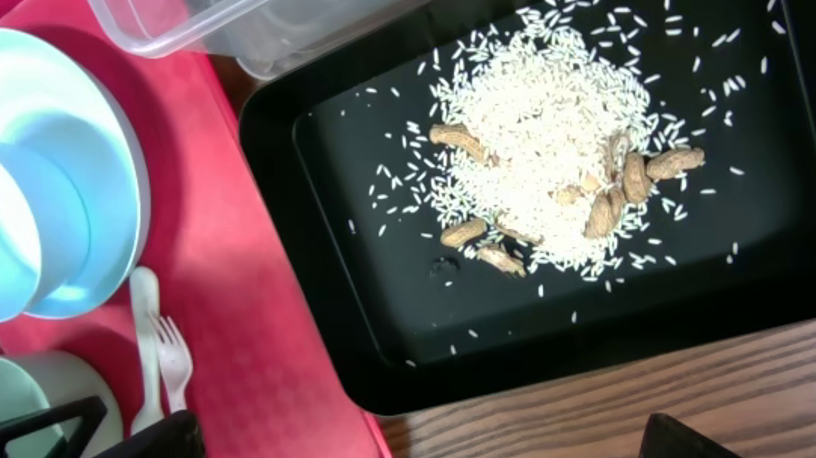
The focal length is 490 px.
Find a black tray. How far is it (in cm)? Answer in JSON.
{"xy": [809, 211], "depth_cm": 23.0}
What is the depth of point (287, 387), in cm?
32.3
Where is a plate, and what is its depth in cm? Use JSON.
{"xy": [24, 98], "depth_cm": 31.5}
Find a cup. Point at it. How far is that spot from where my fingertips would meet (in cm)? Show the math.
Where the fingertips would meet: pixel (419, 435), depth ≈ 9.5 cm
Cup: pixel (14, 226), depth ≈ 34.4 cm
Ahead = object depth − fingertip depth = 34.4 − 9.5 = 24.9 cm
Right of the fingertips ≈ -28.9 cm
Down from the fingertips ≈ -5.6 cm
Total distance = √(ahead² + right² + down²) = √(24.9² + (-28.9)² + (-5.6)²) = 38.6 cm
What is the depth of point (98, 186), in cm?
31.8
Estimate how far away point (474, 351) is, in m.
0.29
